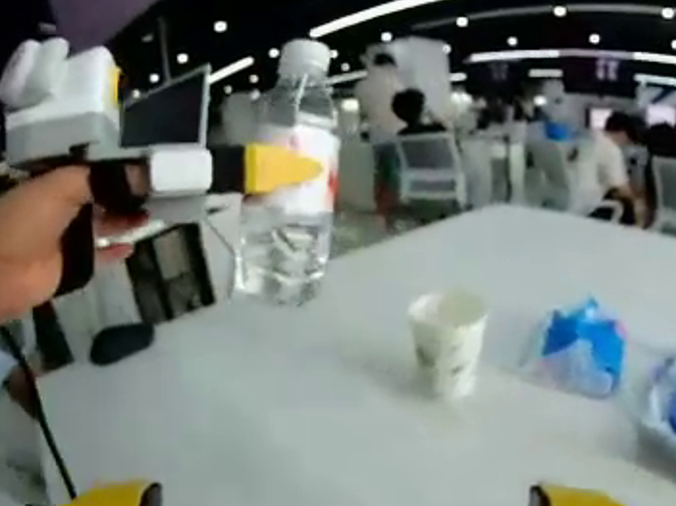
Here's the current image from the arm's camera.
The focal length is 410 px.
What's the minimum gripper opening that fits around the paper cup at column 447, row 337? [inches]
approx. 2.3 inches
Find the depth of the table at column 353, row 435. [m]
approx. 0.331 metres
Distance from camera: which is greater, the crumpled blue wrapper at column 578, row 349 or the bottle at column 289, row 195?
the crumpled blue wrapper
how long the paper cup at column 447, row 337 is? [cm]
approx. 9.9 centimetres
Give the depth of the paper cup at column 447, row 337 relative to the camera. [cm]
approx. 32.6 centimetres
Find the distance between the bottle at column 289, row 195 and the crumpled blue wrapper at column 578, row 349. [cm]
approx. 28.5 centimetres
